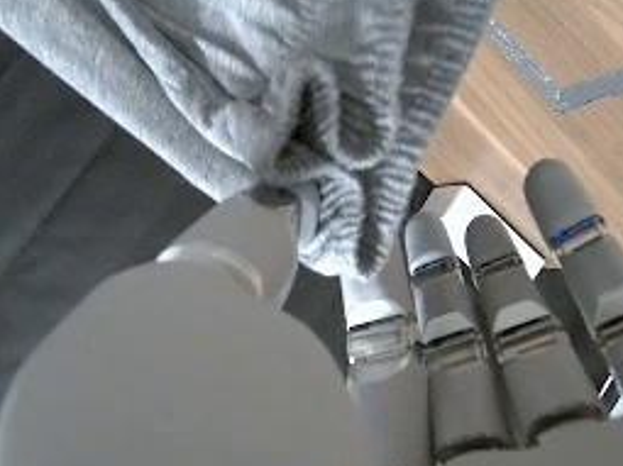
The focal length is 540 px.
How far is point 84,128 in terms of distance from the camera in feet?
1.858

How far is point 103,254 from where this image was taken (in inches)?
22.25

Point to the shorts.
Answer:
[335,35]

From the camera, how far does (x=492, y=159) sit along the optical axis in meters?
0.546

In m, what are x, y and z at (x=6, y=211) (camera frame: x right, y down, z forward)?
(-0.300, -0.016, 0.544)

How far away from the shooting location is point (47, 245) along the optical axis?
55.2cm

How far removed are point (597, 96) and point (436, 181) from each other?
301 mm

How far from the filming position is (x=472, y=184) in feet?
2.033

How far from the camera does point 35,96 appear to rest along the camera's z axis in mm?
556

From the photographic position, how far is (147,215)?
579 millimetres

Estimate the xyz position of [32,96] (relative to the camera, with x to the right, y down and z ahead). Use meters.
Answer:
(-0.271, -0.117, 0.555)

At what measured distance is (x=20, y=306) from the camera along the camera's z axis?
1.782ft

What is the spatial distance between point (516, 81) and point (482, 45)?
0.037m
